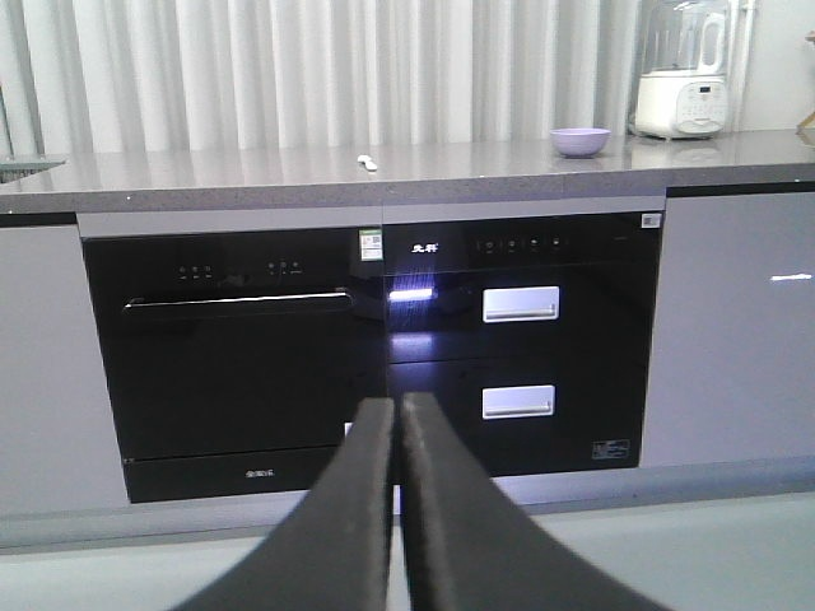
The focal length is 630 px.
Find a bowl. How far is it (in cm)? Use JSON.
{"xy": [573, 140], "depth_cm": 139.9}
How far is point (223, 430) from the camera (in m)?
1.36
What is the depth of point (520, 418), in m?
1.44
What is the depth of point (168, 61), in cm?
175.5
